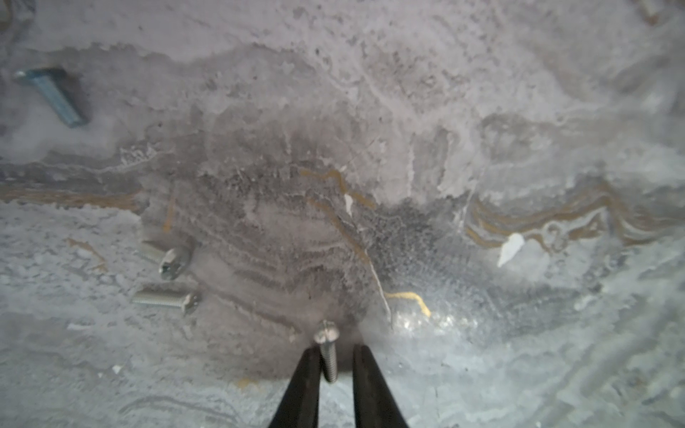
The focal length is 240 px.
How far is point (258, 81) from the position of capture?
7.4 cm

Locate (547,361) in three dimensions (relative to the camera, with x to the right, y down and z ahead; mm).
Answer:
(85, 54, 97)

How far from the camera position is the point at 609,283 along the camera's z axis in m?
0.09

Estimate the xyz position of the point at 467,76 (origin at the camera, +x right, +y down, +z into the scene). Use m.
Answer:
(0.041, -0.041, 0.075)

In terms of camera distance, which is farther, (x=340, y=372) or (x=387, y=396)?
(x=340, y=372)

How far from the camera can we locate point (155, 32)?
7.1 cm

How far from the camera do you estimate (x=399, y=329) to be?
3.64 inches

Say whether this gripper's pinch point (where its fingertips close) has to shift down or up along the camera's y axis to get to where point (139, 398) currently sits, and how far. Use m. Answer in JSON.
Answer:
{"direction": "down", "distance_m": 0.018}

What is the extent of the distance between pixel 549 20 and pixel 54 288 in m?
0.18

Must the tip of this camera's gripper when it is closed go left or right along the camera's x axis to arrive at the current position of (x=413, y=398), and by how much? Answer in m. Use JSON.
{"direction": "right", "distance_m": 0.032}

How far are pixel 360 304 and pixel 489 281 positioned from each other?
48mm

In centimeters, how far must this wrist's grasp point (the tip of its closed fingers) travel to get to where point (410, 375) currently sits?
3.1

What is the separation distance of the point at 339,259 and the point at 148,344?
8.0cm

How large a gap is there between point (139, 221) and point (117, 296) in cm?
2.9

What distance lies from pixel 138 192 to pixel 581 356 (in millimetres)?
176

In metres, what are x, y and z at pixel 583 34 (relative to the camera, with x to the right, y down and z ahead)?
(0.075, -0.052, 0.073)

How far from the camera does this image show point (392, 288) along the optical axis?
0.291ft

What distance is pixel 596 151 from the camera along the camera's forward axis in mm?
80

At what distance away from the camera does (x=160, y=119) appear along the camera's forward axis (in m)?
0.08

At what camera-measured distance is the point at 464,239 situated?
8.5 cm

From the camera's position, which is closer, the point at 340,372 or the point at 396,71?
the point at 396,71

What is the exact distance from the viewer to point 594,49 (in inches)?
2.90

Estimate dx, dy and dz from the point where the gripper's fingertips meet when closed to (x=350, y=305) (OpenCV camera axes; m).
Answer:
(0.005, -0.020, -0.005)

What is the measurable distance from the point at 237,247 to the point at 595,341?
5.62 inches
